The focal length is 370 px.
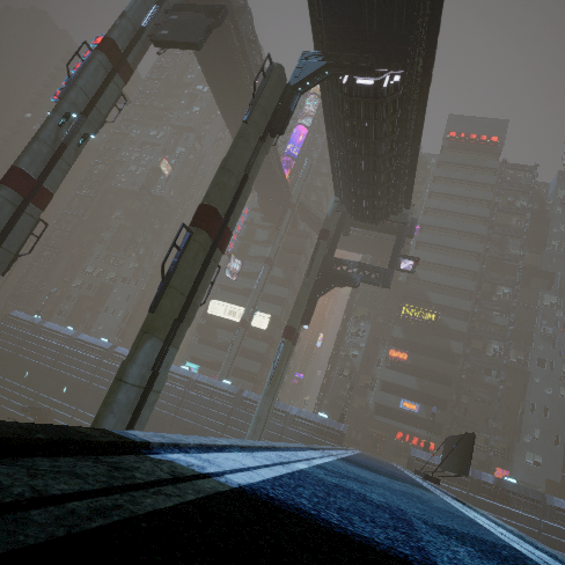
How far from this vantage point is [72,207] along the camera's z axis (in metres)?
74.6

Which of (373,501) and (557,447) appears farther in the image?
(557,447)

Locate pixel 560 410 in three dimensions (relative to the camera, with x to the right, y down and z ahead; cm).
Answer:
(3436, 1581, 4322)

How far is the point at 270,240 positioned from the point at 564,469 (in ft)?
165

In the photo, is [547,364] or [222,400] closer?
[222,400]

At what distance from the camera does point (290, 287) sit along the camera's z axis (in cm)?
5856

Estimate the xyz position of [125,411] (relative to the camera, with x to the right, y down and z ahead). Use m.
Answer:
(-5.25, 4.38, 12.63)

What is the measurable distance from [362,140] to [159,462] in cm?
2106

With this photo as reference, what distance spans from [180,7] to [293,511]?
94.3ft

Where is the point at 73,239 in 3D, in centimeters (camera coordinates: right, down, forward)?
(-3916, -799, 7254)

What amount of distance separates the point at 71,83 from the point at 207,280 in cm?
1343

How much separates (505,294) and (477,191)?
52.6 ft

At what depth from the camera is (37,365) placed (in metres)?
47.4

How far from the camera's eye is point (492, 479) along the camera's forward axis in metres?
32.4

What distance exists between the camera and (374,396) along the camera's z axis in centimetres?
4878

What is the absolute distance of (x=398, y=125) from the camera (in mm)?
20497

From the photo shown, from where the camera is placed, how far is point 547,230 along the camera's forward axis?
179 feet

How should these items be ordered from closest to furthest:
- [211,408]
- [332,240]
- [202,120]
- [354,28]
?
[354,28]
[332,240]
[211,408]
[202,120]

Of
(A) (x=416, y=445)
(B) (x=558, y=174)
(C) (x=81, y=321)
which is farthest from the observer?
(C) (x=81, y=321)

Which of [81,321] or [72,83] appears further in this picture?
[81,321]

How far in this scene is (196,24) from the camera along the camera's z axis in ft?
74.2

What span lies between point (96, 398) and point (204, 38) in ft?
128

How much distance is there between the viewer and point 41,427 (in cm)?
220
